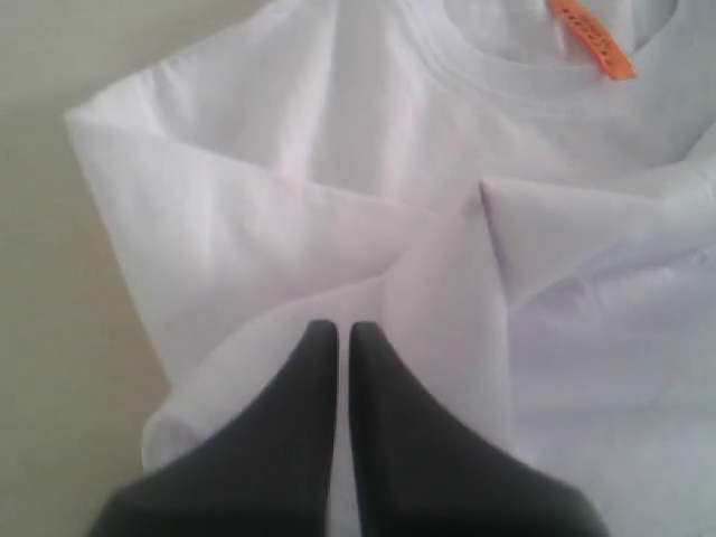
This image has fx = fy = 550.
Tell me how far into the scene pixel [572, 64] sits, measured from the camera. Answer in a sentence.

Along the camera's viewing axis, pixel [572, 64] is 0.239 m out.

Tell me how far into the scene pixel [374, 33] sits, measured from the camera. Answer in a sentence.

Along the camera's viewing axis, pixel [374, 33] is 0.217 m out.

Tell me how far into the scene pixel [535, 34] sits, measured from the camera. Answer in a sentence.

Along the camera's viewing axis, pixel [535, 34] is 0.239 m out.

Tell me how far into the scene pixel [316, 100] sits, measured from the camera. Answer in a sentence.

Along the camera's viewing axis, pixel [316, 100] is 0.206 m out.

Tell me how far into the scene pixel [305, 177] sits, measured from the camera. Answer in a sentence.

Along the camera's viewing axis, pixel [305, 177] is 0.199 m out.

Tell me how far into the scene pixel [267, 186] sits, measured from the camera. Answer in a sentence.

Along the camera's viewing axis, pixel [267, 186] is 0.194 m out.

